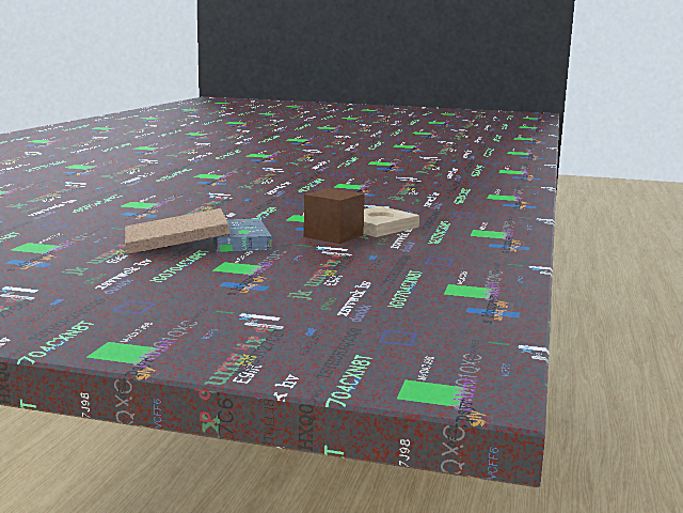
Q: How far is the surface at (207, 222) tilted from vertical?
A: 82 degrees
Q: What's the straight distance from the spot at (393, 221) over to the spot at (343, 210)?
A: 64 mm
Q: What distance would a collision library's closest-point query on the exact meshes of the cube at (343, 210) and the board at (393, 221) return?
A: 4 mm
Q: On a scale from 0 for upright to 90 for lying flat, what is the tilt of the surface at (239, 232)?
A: 89 degrees
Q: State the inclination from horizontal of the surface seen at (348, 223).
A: 90 degrees
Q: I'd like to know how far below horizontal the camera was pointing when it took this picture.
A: 16 degrees
